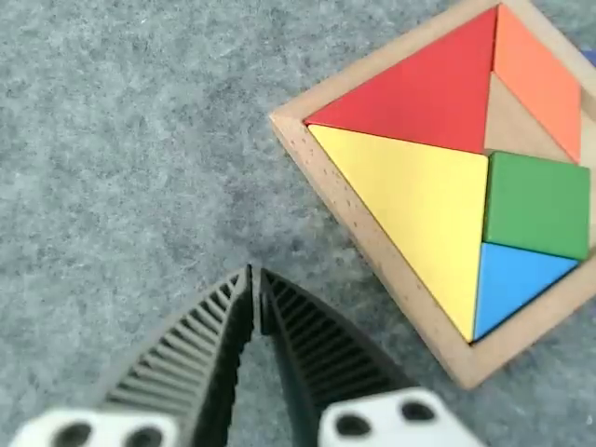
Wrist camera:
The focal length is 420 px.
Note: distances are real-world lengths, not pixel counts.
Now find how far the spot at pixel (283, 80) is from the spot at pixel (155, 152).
Looks like 6.1 cm.
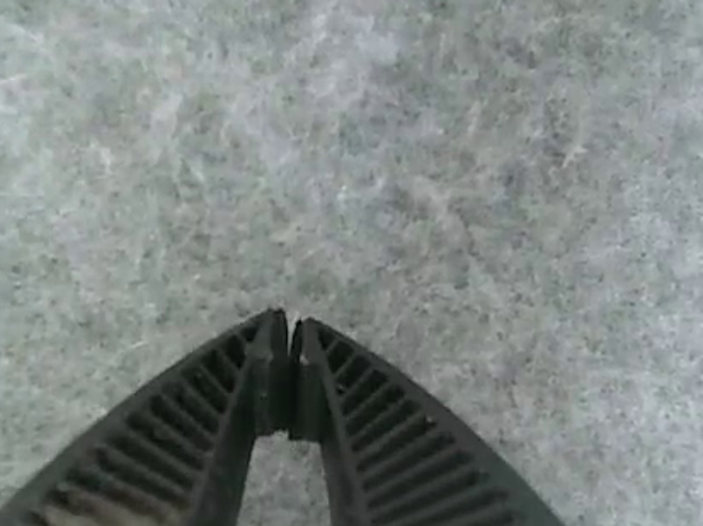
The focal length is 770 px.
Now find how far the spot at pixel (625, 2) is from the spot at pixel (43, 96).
Looks like 10.9 cm.
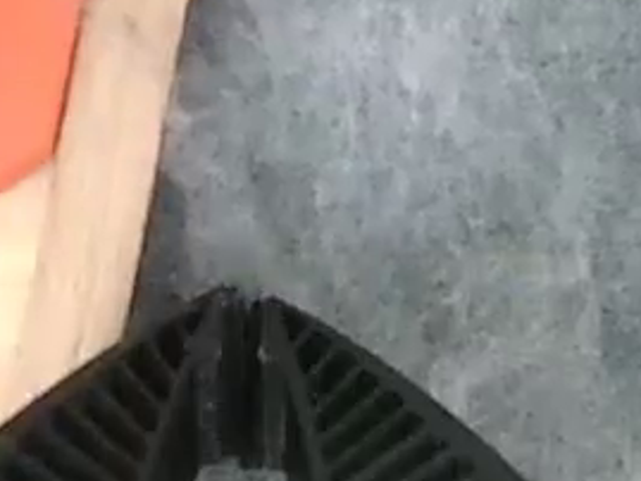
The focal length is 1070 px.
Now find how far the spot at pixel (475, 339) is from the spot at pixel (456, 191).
Looks like 1.8 cm.
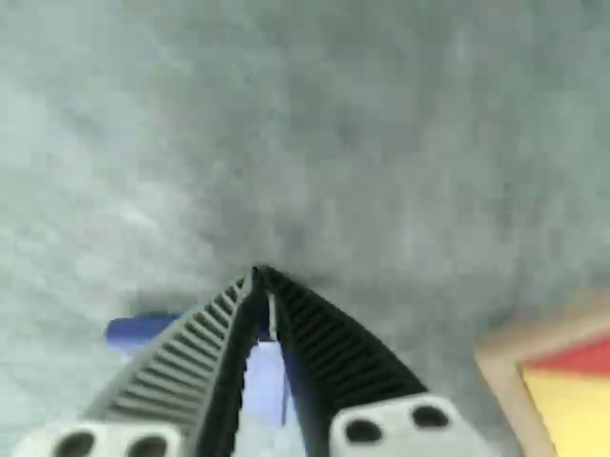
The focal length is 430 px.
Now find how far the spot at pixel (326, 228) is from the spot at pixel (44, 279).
Looks like 7.3 cm.
